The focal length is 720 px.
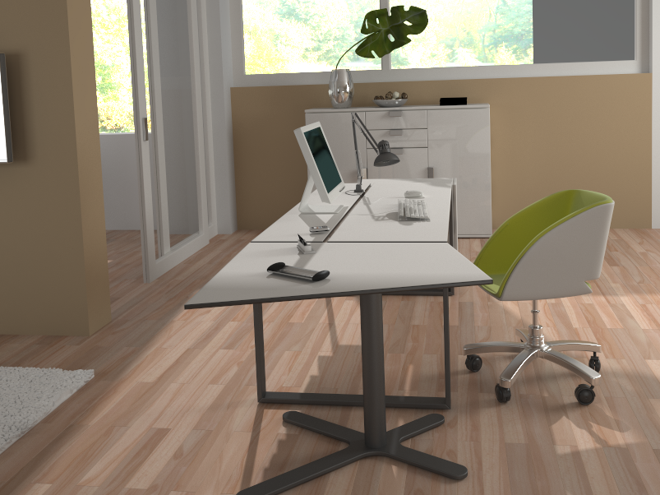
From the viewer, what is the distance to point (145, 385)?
3.41 metres

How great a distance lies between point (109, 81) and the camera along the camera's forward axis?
13045mm

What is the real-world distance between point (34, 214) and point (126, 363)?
1.00 meters

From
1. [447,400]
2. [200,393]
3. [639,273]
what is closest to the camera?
[447,400]

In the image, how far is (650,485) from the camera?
2.45m

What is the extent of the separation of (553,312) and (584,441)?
56.9 inches

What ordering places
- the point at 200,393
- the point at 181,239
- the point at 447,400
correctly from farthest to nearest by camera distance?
the point at 181,239, the point at 200,393, the point at 447,400

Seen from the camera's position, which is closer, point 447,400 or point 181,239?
point 447,400

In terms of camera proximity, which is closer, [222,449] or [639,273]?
[222,449]

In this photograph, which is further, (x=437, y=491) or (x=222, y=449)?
(x=222, y=449)

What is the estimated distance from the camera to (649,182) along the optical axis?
5.97m

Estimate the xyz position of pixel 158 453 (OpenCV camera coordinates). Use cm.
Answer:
(-63, 74, 281)

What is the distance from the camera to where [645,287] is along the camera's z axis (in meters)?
4.49

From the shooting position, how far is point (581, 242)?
9.75ft

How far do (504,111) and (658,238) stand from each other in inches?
62.5

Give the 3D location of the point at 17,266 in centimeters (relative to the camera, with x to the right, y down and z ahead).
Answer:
(-171, 10, 406)

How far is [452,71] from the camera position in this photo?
20.1ft

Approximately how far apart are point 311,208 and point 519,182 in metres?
3.06

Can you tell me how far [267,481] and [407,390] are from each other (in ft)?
2.88

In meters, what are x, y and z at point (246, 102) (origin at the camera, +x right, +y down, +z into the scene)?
(-0.76, -1.30, 6.42)

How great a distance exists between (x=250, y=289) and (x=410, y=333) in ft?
5.68

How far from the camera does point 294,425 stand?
2968 mm

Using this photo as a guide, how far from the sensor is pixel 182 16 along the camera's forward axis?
18.1 ft
